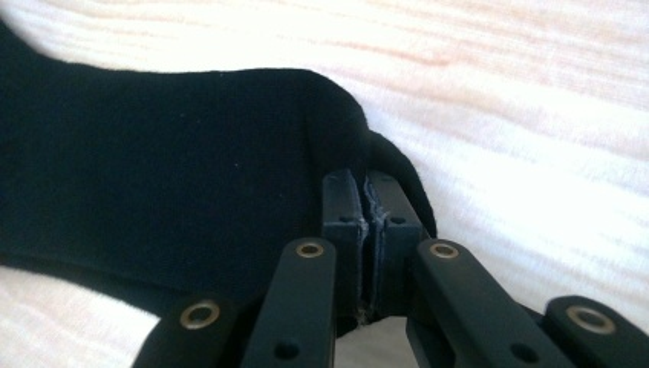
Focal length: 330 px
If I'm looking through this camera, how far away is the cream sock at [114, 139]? not found
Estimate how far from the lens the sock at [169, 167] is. 11.7 cm
